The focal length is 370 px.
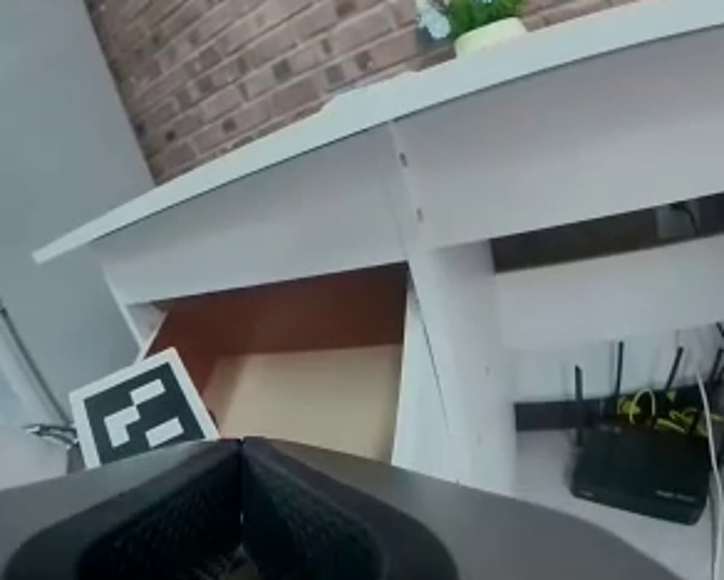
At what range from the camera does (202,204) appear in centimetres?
24.4

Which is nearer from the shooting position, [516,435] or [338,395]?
[338,395]

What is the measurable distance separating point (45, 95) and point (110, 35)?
1.064 feet

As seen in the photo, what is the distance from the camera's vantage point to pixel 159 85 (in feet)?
2.473

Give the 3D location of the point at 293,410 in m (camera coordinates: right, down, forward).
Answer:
(-0.064, 0.121, 0.365)

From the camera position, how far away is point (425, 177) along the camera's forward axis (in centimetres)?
19.7

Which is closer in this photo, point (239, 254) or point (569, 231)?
point (239, 254)

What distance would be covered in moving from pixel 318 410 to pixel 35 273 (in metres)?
0.595

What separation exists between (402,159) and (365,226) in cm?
4.5

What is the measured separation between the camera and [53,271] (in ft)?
1.825

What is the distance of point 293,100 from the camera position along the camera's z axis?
0.709 metres

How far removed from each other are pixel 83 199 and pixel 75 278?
178 millimetres

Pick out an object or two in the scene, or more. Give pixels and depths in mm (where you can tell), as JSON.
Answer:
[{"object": "router", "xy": [643, 464]}, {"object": "drawer", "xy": [306, 360], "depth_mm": 402}]

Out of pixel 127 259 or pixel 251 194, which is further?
pixel 127 259

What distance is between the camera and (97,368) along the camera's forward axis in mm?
633

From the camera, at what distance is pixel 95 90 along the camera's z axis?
2.160ft

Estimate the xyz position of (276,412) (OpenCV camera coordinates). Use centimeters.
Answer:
(-8.3, 12.7, 37.1)

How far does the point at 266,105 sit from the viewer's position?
0.727 metres
